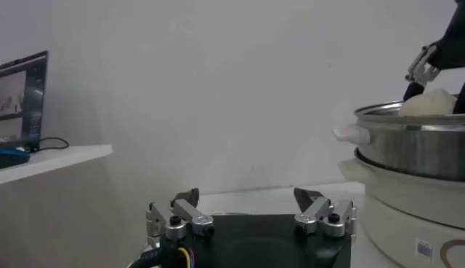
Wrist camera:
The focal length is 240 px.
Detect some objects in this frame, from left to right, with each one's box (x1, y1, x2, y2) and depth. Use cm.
laptop: [0, 51, 48, 152], 64.7 cm
metal steamer pot: [333, 101, 465, 182], 26.9 cm
white electric cooker: [339, 159, 465, 268], 29.5 cm

